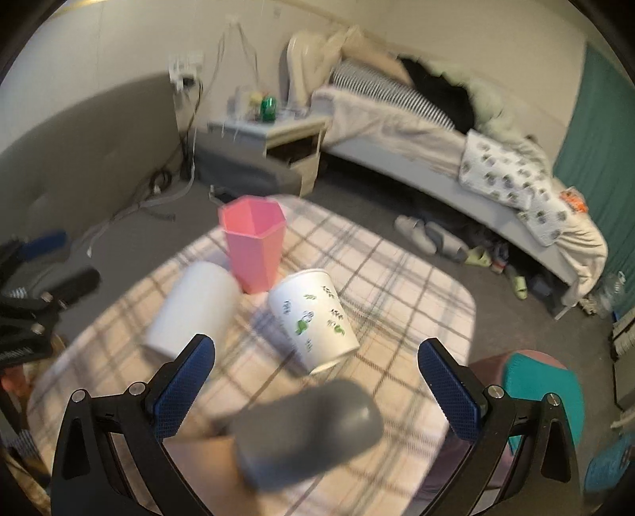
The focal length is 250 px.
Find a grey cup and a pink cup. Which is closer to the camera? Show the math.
Grey cup: at (306, 433), depth ≈ 13.0 cm
Pink cup: at (254, 246), depth ≈ 22.0 cm
Depths: 13.0 < 22.0
Closer: grey cup
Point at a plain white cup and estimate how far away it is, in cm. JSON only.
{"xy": [195, 310], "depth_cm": 17.9}
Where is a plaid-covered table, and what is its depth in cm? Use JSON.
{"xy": [397, 286], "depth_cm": 31.3}
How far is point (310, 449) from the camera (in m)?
0.12
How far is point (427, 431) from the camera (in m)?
0.18
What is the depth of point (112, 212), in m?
0.59
